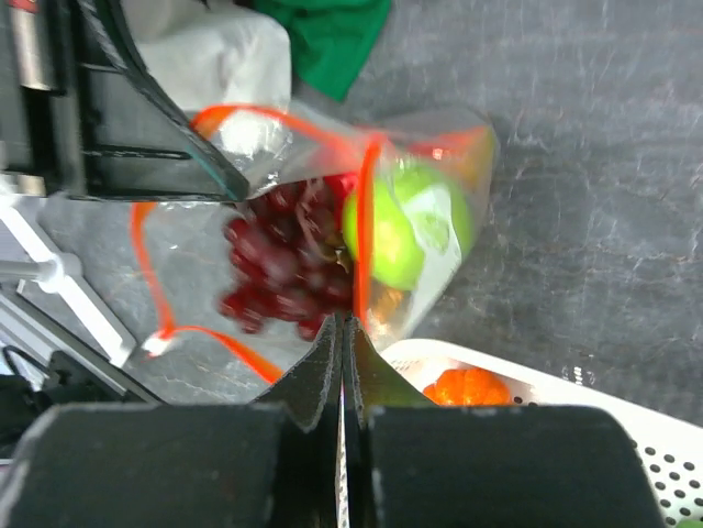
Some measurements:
How do pixel (87, 65) and pixel (544, 200) compare, which is closer to the camera?
=> It looks like pixel (87, 65) is nearer.
If I'm looking through this camera, how far away is pixel (26, 79)?
=> Looks like 17.7 cm.
What distance separates pixel (30, 352) from the camera?
=> I'd estimate 63.8 cm.
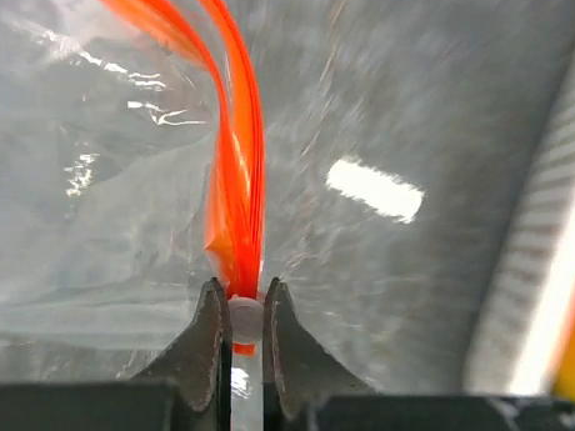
If I'm looking through this camera, how far away is pixel (454, 44)?
=> Looks like 27.5 cm.
What distance separates pixel (501, 155) from the camera?
=> I'd estimate 27.9 cm.
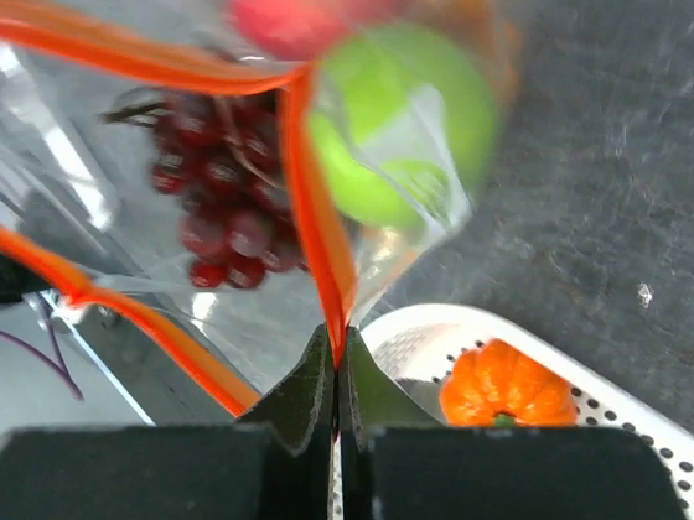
If I'm looking through this camera, how far away is pixel (207, 417)?
=> Looks like 48.2 cm.
What distance separates pixel (206, 405) from the camera?
=> I'd estimate 48.1 cm.
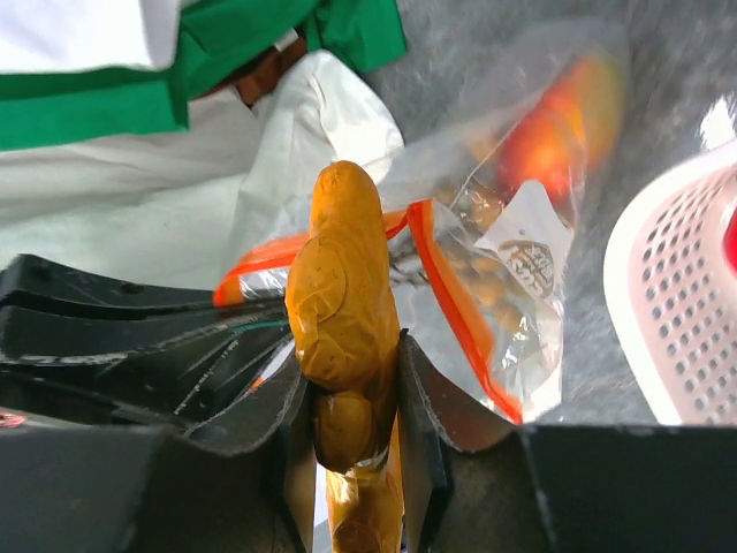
If I'm looking through this camera, how far away is pixel (152, 98)?
=> Looks like 23.5 cm.
What distance separates pixel (442, 527) from the camera?
=> I'd estimate 6.6 cm.
